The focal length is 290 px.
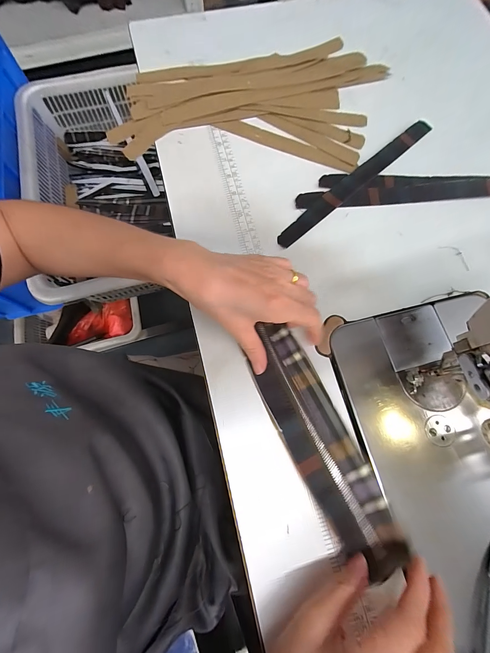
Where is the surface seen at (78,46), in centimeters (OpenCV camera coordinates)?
(-71.8, -121.2, 123.8)

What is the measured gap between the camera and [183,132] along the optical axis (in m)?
0.36

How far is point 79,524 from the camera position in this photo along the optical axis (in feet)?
0.54

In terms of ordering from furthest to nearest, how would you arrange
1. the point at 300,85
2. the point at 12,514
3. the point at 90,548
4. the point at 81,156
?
the point at 81,156 → the point at 300,85 → the point at 90,548 → the point at 12,514

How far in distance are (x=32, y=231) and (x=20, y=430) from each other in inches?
7.09

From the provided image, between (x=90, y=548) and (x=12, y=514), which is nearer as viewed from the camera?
(x=12, y=514)

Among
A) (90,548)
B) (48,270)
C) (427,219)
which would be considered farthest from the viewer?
(427,219)

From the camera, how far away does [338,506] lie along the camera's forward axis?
0.779ft

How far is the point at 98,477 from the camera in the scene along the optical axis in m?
0.19

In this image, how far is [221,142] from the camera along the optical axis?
13.84 inches

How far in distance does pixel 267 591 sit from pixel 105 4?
2.02 meters

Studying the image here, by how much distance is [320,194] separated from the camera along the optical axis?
331mm

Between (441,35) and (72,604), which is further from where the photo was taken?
(441,35)

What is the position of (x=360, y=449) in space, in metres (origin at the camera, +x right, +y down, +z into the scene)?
(0.099, 0.105, 0.245)

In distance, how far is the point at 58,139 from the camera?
59.1cm

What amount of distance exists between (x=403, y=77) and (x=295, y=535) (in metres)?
0.56

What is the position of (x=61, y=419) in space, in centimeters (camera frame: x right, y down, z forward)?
(-12.3, 6.2, 19.1)

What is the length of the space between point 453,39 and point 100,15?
160.9 cm

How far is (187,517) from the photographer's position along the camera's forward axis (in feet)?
1.04

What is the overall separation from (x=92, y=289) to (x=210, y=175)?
23.3 centimetres

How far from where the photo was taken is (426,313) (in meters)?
0.29

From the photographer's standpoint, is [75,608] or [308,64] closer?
[75,608]

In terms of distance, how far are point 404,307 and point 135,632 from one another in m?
0.44
